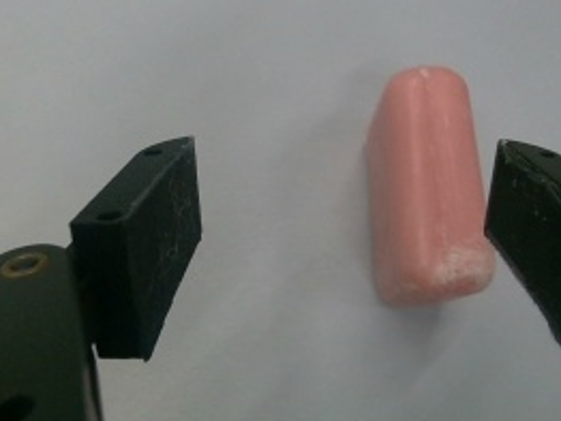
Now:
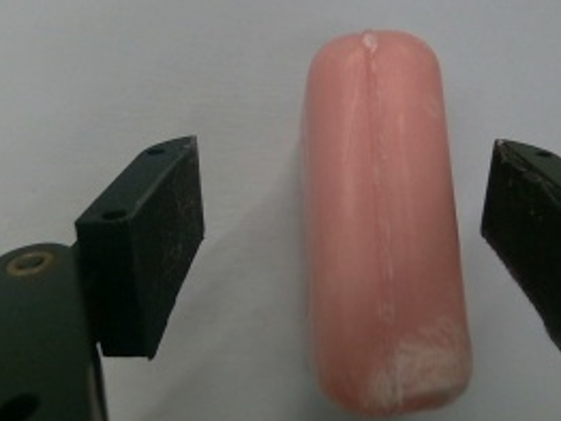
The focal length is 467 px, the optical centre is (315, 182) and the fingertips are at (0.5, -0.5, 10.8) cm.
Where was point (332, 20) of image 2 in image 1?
[384, 62]
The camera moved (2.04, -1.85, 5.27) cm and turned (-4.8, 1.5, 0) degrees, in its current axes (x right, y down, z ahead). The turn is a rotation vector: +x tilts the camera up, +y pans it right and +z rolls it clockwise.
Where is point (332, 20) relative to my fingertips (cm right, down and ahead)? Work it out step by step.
Match in image 1: (384, 62)
Lens distortion: small
Without the rotation = (384, 62) rotated by (4.8, -1.5, 0) degrees = (373, 20)
Disparity in x = 373 - 332 = 41 px
Pixels from centre = 373 - 315 = 58 px
Depth = (focal length * move right - pixels from centre * move ahead) / disparity = (467 * 2.04 - 58 * 5.27) / 41 = (952.68 - 305.66) / 41 = 647.02 / 41 = 15.8 cm
Right of the camera = (x - centre x) * depth / focal length = (332 - 315) * 15.8 / 467 = 0.6 cm
Down from the camera = (y - centre y) * depth / focal length = (20 - 182) * 15.8 / 467 = -5.5 cm
From the fingertips = (right, down, depth) - fingertips = (0.6, -5.5, 15.8) - (0.5, -0.5, 10.8) = (0.1, -5.0, 5.0) cm
Between the fingers? no
